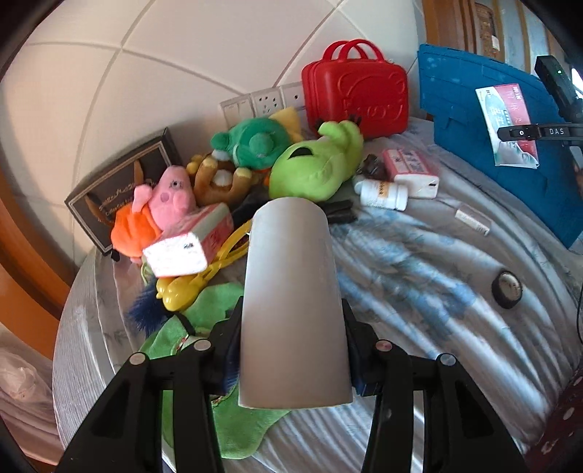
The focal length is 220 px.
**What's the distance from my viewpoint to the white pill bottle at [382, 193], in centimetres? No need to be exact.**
33 cm

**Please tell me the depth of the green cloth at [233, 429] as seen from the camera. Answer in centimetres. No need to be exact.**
16 cm

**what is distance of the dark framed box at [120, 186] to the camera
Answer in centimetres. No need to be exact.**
34 cm

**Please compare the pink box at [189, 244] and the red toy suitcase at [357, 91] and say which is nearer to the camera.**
The pink box

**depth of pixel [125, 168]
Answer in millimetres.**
326 mm

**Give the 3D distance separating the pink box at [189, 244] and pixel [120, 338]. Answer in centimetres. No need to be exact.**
20 cm

